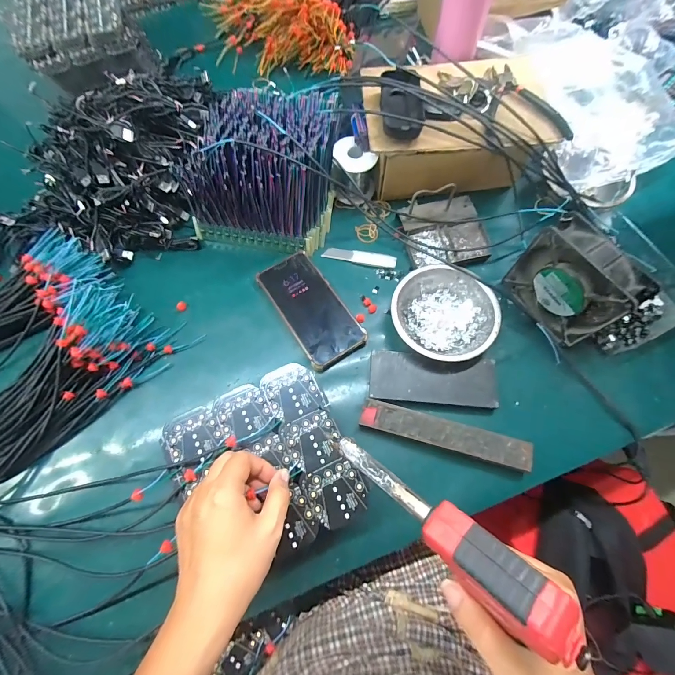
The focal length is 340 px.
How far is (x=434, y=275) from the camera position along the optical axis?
444mm

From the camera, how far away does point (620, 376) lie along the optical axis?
1.366 feet

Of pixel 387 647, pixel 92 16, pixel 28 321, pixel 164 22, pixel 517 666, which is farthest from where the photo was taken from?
pixel 164 22

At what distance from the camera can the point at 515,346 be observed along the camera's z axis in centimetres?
43.3

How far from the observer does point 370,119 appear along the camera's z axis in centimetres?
45.6

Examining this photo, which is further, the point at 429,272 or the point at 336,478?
the point at 429,272

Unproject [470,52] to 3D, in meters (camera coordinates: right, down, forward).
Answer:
(0.194, -0.417, 0.494)

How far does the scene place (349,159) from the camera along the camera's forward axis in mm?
473

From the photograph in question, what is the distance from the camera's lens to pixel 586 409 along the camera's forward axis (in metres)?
0.401

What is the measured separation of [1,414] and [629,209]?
0.878 meters

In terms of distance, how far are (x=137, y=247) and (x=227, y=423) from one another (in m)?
0.309

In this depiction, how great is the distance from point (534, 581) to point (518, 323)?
12.93 inches

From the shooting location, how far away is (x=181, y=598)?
0.246 meters

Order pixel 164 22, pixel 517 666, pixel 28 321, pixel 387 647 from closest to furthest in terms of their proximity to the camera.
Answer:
pixel 517 666
pixel 387 647
pixel 28 321
pixel 164 22

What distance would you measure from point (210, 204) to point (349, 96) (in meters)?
0.261

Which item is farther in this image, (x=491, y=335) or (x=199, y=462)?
(x=491, y=335)

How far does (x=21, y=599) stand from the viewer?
0.334 metres

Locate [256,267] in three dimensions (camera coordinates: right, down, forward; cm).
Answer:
(-11.4, -9.8, 47.7)

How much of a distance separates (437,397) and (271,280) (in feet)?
0.861

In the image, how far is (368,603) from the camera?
0.388m

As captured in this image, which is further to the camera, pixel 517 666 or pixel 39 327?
pixel 39 327

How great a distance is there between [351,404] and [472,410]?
0.472ft

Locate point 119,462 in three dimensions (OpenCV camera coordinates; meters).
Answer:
(-0.255, 0.146, 0.395)
